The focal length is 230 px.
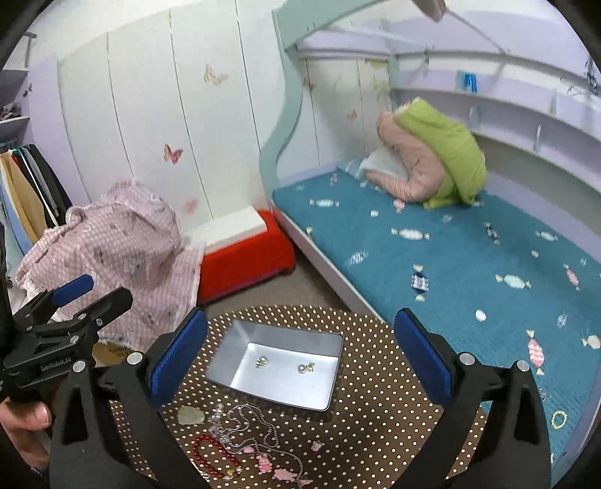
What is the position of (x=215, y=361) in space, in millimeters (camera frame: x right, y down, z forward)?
(-101, 139, 238)

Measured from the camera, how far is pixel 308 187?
4.769ft

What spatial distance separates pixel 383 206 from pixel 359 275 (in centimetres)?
51.2

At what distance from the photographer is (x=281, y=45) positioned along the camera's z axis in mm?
1009

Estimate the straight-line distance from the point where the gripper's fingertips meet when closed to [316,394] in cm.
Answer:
19.0

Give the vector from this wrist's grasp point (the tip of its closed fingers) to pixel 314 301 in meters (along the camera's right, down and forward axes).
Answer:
(0.077, 0.278, 1.130)

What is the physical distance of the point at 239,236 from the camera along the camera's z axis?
1.229m

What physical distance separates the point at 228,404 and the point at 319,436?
0.417 ft

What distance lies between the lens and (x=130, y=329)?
62.4cm

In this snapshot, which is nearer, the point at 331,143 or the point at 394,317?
the point at 394,317

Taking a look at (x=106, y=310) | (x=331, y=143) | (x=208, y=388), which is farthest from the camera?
(x=331, y=143)

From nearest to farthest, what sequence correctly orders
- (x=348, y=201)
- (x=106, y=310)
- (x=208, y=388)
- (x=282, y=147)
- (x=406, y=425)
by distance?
(x=106, y=310) < (x=406, y=425) < (x=208, y=388) < (x=348, y=201) < (x=282, y=147)

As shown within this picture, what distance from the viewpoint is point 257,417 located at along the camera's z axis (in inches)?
9.00

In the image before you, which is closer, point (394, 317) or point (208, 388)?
point (208, 388)

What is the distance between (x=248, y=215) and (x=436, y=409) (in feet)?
4.356

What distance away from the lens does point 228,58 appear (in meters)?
0.963

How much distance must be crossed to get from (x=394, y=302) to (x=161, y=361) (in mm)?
707

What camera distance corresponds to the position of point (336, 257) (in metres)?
0.906

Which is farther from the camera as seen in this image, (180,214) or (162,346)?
(180,214)

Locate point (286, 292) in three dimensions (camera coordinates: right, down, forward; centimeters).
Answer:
(-8.1, 27.7, 134.9)

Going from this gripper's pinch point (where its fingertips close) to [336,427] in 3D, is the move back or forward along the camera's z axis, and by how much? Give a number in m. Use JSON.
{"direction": "forward", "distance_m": 0.078}

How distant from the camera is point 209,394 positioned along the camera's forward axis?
25.9cm

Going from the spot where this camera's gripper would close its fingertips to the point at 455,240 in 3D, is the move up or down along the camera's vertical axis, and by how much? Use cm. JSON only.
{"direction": "up", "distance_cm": 5.7}

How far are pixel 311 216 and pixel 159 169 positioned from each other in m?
0.935

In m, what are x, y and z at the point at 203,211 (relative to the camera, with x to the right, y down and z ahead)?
(-0.614, -0.209, 1.381)

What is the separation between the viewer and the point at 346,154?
1591mm

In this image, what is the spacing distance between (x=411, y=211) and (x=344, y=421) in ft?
3.500
